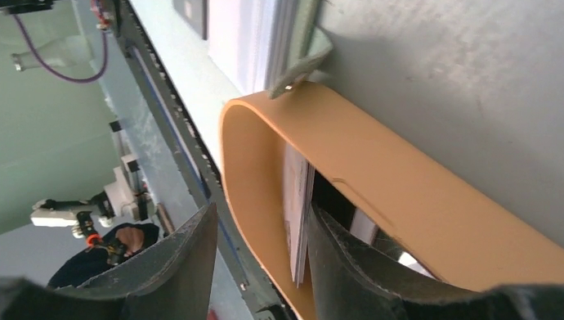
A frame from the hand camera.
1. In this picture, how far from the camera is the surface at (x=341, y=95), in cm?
Around 16.1 cm
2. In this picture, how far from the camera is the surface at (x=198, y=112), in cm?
Around 34.4 cm
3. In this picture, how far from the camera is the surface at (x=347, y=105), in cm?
Around 15.1 cm
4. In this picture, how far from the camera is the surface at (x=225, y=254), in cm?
Around 42.6 cm
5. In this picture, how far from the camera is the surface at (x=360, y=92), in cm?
Around 15.0 cm
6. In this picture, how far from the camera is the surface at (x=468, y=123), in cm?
Around 11.6 cm
